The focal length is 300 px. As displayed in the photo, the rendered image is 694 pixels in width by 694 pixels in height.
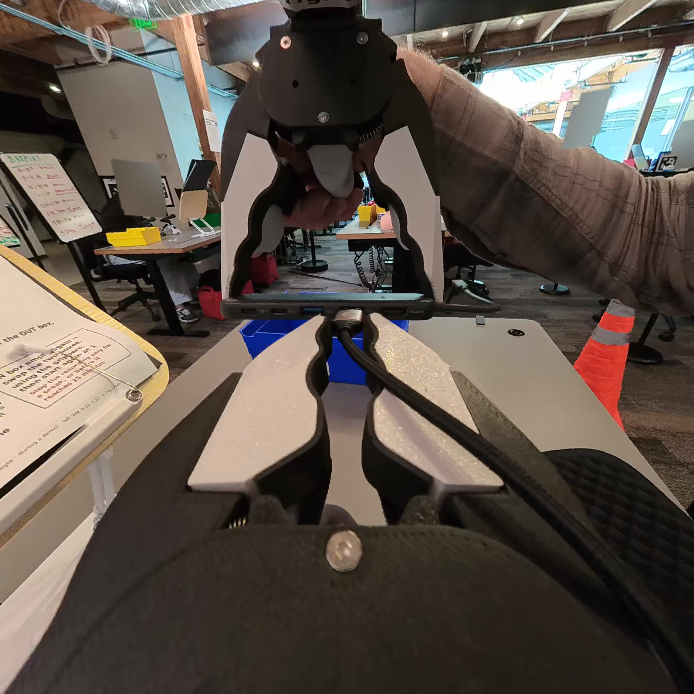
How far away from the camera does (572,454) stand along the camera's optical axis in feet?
1.202

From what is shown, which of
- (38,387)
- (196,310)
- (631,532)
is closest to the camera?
(38,387)

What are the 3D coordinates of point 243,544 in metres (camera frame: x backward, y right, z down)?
(-0.050, -0.017, 0.033)

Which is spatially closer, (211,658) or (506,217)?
(211,658)

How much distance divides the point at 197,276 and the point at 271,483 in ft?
10.698

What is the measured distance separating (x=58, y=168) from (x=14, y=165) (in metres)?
0.181

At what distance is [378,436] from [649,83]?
8.257m

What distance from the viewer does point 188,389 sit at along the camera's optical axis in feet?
1.863

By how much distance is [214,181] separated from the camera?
396.0cm

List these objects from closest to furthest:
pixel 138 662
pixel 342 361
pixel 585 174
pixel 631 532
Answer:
pixel 138 662
pixel 585 174
pixel 631 532
pixel 342 361

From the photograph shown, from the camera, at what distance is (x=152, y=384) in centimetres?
30.3

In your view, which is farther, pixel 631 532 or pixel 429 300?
pixel 631 532

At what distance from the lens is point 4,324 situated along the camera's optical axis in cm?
24.6

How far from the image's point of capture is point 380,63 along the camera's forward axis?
153mm

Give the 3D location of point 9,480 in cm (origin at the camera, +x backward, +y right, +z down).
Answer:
(-18.5, -20.8, 8.2)

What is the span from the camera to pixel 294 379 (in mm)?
90

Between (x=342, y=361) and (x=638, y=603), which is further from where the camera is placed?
(x=342, y=361)

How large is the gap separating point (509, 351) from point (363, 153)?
54.4 cm

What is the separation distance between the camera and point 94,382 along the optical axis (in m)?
0.250

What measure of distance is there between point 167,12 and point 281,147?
4722 mm

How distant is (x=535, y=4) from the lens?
288.5 cm

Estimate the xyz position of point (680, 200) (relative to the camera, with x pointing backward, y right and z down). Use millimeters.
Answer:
(-258, 289, -127)

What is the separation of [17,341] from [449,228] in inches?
15.62
